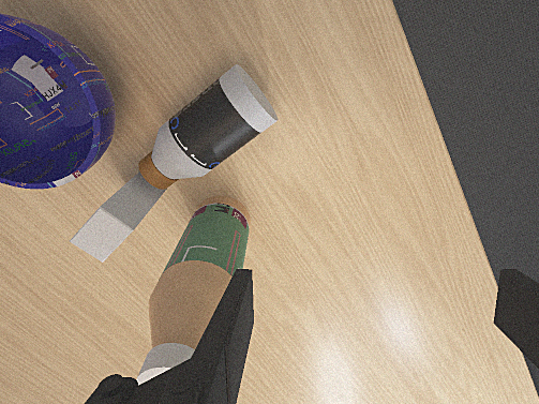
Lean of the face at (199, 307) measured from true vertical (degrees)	25°
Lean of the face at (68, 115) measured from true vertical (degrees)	90°
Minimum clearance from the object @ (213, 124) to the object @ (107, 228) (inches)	0.2in
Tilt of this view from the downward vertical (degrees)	28°
